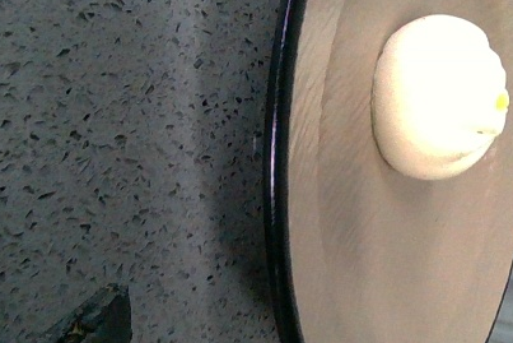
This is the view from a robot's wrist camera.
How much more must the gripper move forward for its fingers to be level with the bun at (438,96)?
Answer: Something like 7.8cm.
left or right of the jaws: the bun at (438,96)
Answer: Right, that's it.
